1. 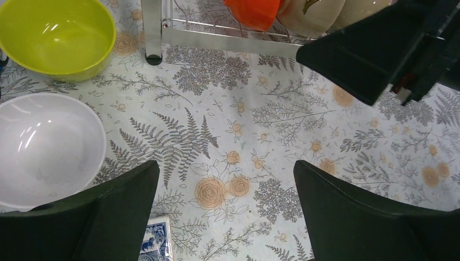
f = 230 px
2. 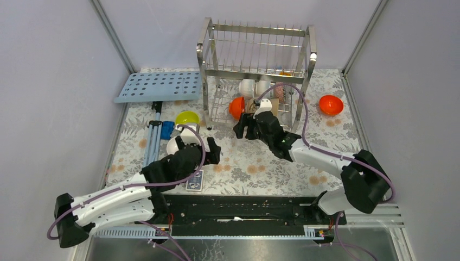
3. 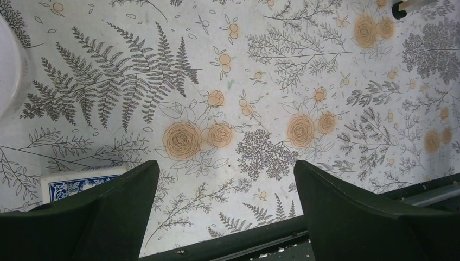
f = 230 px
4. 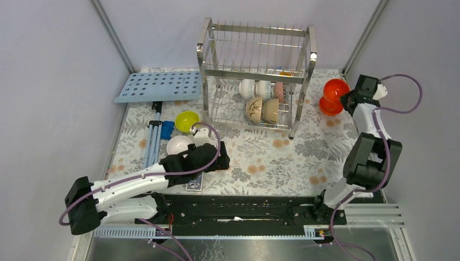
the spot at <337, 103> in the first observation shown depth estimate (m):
0.404
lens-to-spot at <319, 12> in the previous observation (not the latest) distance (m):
0.293
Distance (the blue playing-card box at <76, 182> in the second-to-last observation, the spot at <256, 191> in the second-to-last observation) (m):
0.181
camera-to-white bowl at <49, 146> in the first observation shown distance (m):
0.255
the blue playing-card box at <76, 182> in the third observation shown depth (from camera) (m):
0.195
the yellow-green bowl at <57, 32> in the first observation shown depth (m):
0.287
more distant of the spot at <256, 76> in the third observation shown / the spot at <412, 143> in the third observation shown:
spot at <412, 143> in the third observation shown
